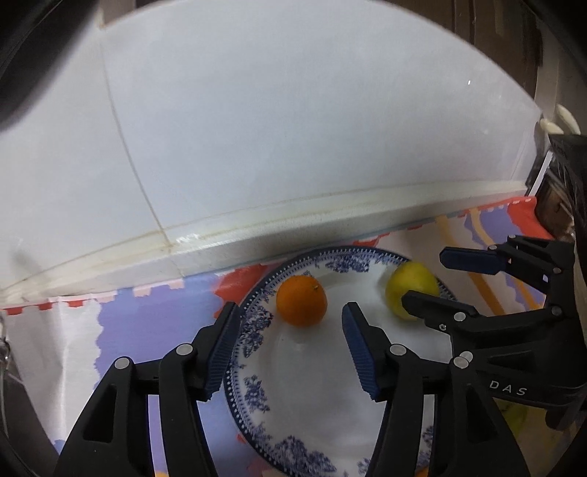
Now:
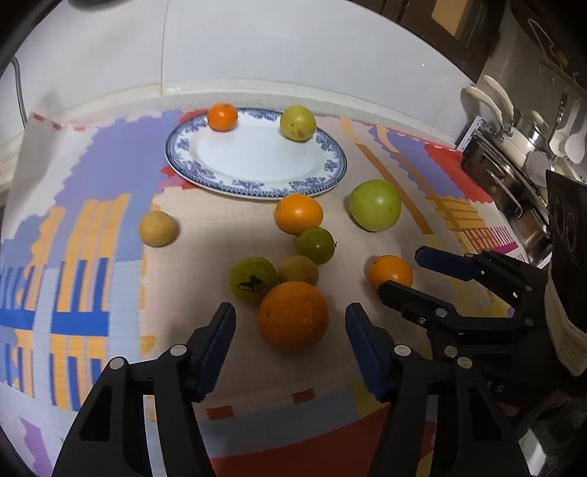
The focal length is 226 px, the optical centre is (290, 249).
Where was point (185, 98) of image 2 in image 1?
[212, 253]
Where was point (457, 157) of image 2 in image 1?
[532, 206]
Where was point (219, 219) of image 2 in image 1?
out of view
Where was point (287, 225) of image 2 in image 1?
out of view
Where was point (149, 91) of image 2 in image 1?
[149, 246]
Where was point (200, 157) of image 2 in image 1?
[290, 415]
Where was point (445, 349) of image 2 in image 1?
on the gripper
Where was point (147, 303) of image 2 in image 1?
out of view
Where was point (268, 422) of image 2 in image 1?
out of view
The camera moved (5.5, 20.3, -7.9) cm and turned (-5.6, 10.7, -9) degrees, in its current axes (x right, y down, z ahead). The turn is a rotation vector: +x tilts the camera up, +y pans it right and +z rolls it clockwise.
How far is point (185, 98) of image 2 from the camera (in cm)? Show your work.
Same point in image 1: (212, 253)
Lens distortion: too large to triangulate
Depth: about 26.1 cm
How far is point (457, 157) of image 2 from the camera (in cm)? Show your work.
Same point in image 1: (532, 206)
Lens distortion: too large to triangulate
Depth: about 45.7 cm
